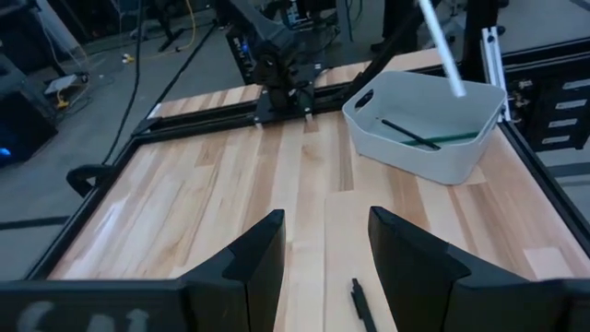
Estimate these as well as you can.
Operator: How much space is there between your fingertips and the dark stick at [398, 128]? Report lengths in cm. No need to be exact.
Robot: around 43 cm
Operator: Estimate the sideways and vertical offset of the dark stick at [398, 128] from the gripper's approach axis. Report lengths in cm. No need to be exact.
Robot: 16 cm right, 5 cm down
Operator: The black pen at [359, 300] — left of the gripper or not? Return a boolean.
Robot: false
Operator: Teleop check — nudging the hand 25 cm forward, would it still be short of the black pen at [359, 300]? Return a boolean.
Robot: false
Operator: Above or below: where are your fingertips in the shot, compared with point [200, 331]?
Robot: above
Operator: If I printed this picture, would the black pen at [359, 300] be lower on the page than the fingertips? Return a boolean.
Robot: true
